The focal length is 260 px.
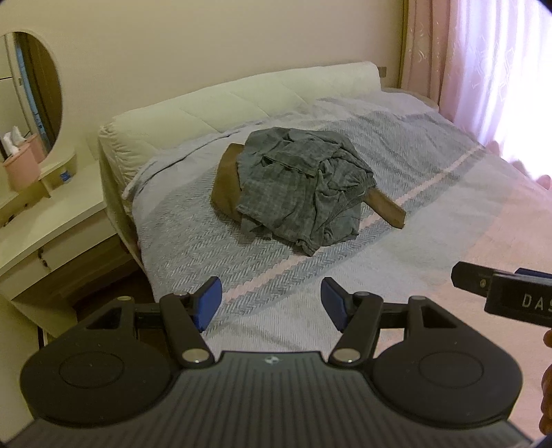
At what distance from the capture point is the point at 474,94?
114.0 cm

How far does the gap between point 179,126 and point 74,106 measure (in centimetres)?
41.1

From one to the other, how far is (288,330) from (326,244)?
0.22 metres

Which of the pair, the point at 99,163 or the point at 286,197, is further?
the point at 99,163

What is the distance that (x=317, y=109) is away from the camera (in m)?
0.82

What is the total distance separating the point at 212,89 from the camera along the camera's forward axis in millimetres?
853

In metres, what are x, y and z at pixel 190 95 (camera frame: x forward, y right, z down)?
(0.823, -0.290, -0.449)

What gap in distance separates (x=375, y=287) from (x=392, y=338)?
4.99 inches

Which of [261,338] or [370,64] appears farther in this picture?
[370,64]

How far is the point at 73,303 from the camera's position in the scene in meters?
1.05

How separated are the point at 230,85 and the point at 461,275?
3.150 ft

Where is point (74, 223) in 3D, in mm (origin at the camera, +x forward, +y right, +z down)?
(599, -581, 8)

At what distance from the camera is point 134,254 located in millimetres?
806

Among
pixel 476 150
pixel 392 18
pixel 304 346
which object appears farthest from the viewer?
pixel 392 18

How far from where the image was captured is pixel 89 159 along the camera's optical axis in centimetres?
76.8

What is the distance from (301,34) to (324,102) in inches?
19.05

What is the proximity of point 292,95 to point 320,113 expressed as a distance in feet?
0.80

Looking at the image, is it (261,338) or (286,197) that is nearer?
(261,338)

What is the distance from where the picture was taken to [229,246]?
56.6 cm

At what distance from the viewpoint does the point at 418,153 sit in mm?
775

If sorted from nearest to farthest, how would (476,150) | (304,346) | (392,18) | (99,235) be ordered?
(304,346) < (99,235) < (476,150) < (392,18)

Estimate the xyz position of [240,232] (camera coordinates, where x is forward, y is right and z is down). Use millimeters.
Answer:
(582, -69, 27)

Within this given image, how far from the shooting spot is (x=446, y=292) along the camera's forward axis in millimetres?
480
